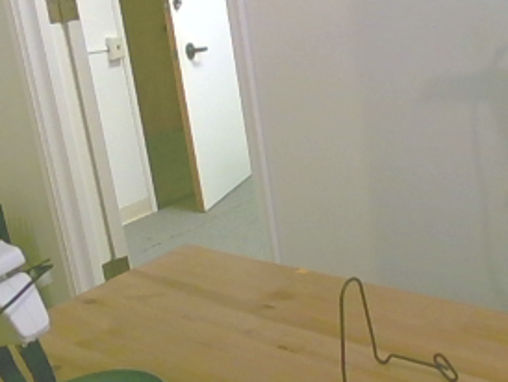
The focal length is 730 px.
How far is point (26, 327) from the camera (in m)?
0.82
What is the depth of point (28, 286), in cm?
83.2
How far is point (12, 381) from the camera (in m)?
0.93
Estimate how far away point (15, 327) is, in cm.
81.2
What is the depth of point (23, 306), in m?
0.82
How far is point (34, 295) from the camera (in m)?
0.83
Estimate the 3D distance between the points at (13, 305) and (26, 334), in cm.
3.7
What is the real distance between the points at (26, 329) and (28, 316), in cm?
1.4
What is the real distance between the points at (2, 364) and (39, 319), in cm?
14.9
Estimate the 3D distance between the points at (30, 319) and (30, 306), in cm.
1.5
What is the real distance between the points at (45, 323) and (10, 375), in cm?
15.0
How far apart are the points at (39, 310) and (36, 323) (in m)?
0.01
